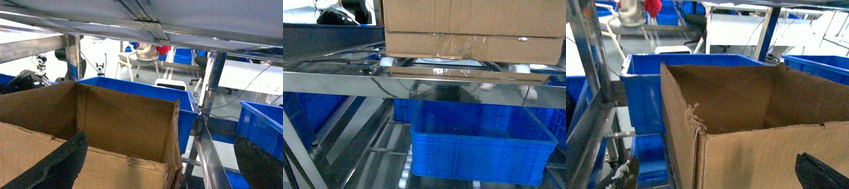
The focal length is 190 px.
[request] In gripper-forward terms, how far away is the box near (760, 166) from the tips in millimetres? Answer in JSON.
[reply] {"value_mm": 70}
[request] With respect to the gripper, is the box near (760, 166) located on the left or on the right? Answer in JSON.
[reply] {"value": "right"}
